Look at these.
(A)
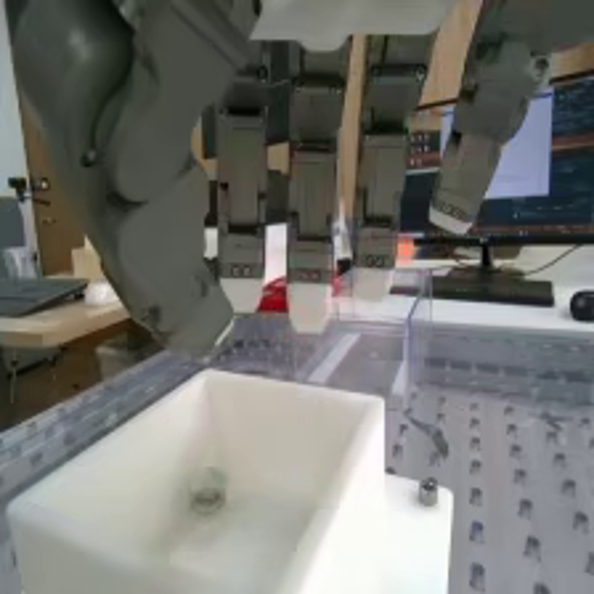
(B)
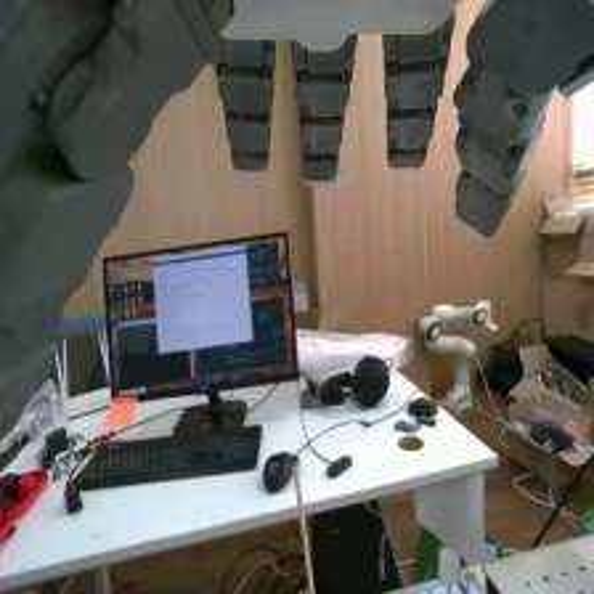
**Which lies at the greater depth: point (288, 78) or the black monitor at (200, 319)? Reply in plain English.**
Comparing point (288, 78) with the black monitor at (200, 319), the object at greater depth is point (288, 78).

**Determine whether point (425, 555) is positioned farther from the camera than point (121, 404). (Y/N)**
Y

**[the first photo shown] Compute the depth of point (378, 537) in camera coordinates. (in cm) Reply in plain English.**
The camera sees point (378, 537) at a depth of 16.5 cm.

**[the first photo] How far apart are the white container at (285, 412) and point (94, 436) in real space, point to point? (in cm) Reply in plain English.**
The direct distance between the white container at (285, 412) and point (94, 436) works out to 19.2 cm.

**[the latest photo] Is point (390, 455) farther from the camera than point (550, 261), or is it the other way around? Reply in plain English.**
Comparing how far point (390, 455) and point (550, 261) are from the camera, the farther is point (550, 261).

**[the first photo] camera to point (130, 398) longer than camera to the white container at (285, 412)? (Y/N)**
Y

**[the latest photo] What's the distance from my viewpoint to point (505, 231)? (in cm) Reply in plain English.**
The estimated depth of point (505, 231) from the camera is 289.6 cm.

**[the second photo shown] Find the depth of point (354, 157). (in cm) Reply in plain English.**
Seen from the camera, point (354, 157) lies at a depth of 259.4 cm.

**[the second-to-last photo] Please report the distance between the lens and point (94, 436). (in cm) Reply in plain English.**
The distance between the camera and point (94, 436) comes out to 29.0 cm.

